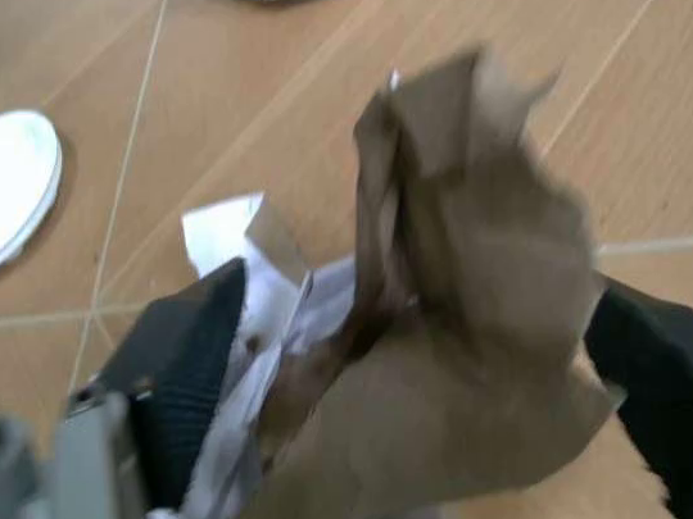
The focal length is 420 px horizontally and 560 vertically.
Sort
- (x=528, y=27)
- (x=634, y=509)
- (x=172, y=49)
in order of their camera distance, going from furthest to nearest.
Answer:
(x=172, y=49)
(x=528, y=27)
(x=634, y=509)

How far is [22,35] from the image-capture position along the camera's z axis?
0.360 m

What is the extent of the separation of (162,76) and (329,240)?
0.170m

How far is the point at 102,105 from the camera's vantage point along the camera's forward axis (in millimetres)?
308

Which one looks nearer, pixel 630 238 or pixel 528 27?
pixel 630 238

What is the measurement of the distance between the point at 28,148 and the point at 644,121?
37.8 cm

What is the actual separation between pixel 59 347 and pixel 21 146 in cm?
11.8

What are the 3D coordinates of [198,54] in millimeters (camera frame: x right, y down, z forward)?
(-107, -111, 308)

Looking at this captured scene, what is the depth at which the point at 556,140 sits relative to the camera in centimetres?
22.7

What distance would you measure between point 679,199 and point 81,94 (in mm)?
387

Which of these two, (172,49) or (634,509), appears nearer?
(634,509)

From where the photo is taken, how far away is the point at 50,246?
0.271 m

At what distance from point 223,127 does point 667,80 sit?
26.3 cm

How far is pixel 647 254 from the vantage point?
195 mm

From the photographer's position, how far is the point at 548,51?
0.248 meters

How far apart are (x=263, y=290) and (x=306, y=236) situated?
4.2 centimetres

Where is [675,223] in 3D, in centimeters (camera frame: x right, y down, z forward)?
(16.1, -1.3, 19.8)

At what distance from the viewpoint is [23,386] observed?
238 mm

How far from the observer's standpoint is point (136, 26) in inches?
13.12

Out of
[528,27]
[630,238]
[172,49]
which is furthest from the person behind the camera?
[172,49]

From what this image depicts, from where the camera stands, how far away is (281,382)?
7.70 inches

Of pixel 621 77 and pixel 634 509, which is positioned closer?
pixel 634 509

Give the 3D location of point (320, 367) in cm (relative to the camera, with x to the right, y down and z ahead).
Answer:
(-1.2, 3.7, 19.1)
